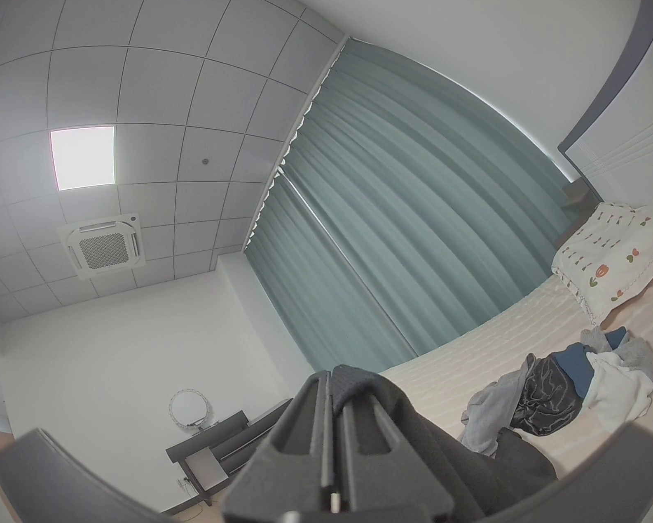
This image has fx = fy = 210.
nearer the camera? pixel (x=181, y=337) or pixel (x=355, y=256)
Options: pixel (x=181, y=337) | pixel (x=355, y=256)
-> pixel (x=355, y=256)
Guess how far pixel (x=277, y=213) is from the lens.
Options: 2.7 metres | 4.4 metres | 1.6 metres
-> 2.7 metres
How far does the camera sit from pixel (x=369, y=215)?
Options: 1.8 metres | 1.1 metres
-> 1.8 metres
